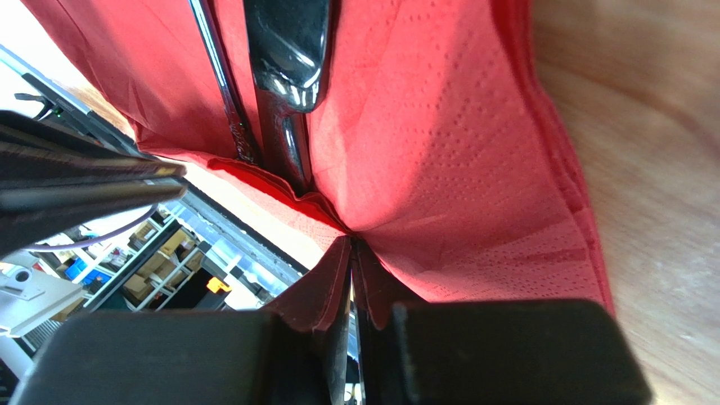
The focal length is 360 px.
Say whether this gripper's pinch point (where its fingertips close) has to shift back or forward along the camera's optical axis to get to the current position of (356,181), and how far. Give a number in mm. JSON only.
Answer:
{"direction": "back", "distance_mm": 48}

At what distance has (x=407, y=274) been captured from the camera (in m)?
0.132

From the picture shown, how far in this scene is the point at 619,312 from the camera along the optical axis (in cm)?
7.7

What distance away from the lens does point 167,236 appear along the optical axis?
13.417 feet

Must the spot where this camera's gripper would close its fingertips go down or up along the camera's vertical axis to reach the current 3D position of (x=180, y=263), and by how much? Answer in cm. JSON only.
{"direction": "down", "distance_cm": 68.7}

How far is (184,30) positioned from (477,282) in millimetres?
113

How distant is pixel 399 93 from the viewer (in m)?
0.067

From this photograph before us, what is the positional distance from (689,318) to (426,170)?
5.4 cm

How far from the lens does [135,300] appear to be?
3.989 meters

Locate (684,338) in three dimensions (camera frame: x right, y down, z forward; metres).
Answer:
(0.064, 0.027, 0.070)

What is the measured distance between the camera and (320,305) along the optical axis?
0.256 ft

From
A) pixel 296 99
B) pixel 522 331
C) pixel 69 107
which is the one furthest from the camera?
pixel 69 107

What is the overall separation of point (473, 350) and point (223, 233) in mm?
442

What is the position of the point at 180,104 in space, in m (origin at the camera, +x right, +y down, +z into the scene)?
(-0.070, -0.039, 0.143)

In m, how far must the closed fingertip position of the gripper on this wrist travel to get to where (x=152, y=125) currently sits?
0.104

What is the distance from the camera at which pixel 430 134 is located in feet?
0.225

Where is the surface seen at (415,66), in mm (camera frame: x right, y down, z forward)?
(10, -22, 59)

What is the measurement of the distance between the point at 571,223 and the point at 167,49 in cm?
12.7

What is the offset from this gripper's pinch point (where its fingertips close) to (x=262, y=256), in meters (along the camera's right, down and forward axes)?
(-0.098, 0.042, 0.239)

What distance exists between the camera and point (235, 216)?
1.104 ft

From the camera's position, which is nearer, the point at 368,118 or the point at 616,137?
the point at 616,137

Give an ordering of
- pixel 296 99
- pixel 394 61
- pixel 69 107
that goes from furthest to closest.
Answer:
pixel 69 107 → pixel 296 99 → pixel 394 61

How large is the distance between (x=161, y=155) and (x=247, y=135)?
58 mm

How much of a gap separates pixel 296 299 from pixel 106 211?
0.111m

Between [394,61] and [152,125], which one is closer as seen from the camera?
[394,61]

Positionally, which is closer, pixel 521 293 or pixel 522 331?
pixel 522 331

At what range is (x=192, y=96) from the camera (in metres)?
0.135
